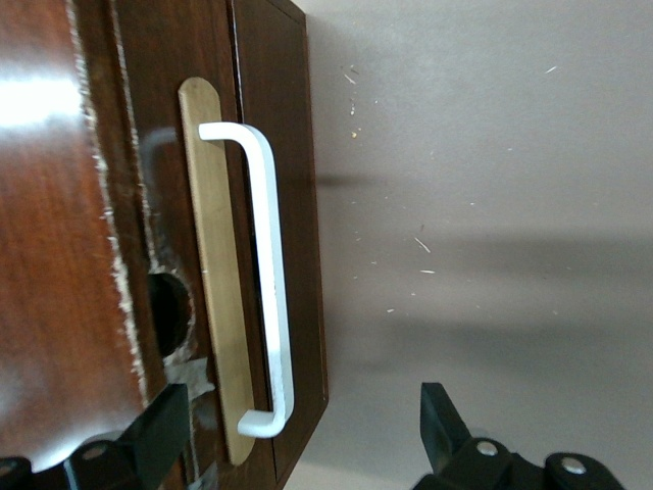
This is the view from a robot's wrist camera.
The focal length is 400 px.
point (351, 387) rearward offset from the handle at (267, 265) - 19.2 cm
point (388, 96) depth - 30.0 cm
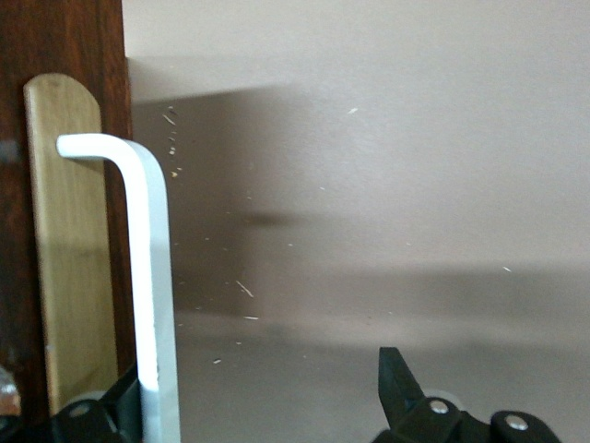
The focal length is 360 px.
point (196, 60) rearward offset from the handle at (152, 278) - 14.9 cm
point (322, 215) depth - 25.0 cm
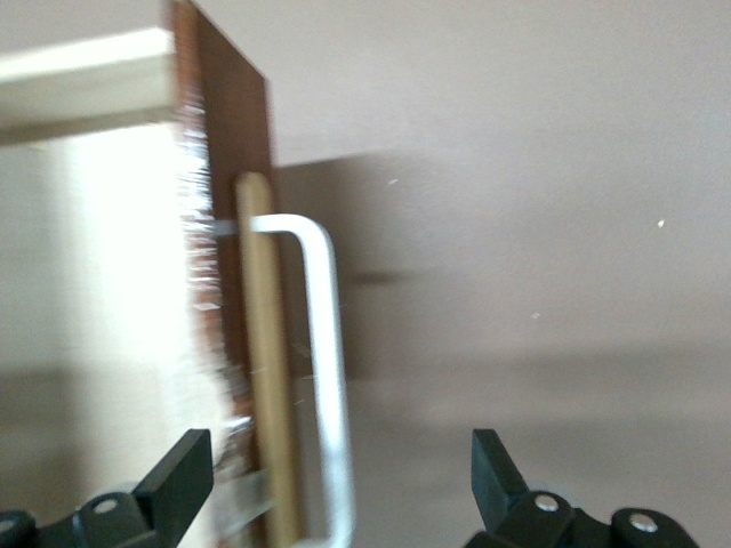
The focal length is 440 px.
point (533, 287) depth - 31.4 cm
